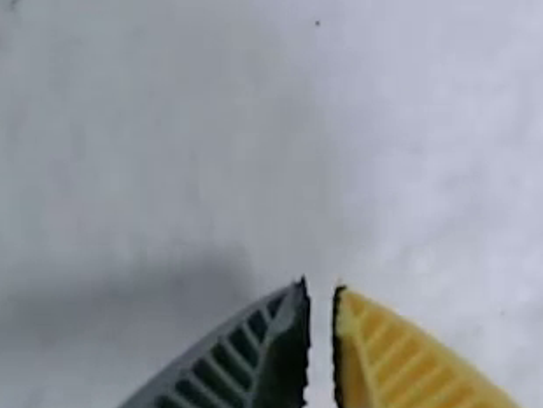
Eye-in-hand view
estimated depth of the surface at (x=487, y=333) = 14.3 centimetres.
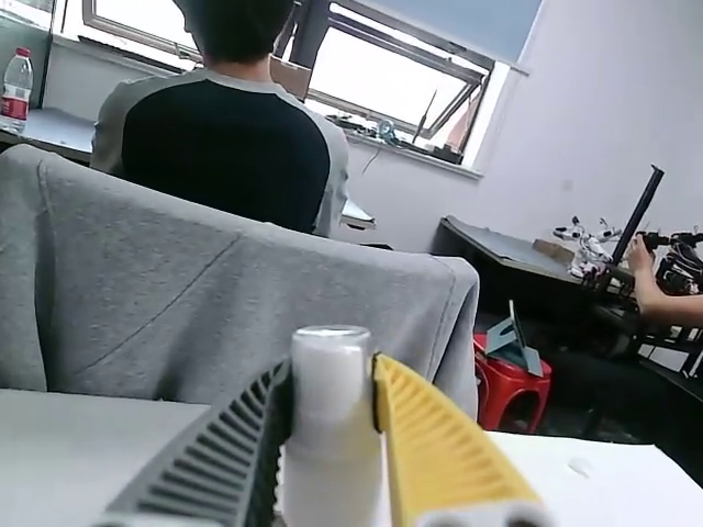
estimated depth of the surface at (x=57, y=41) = 168.2 centimetres.
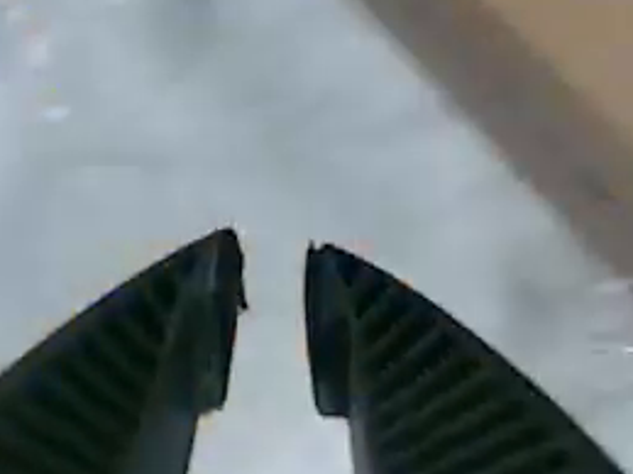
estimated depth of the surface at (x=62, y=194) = 23.8 centimetres.
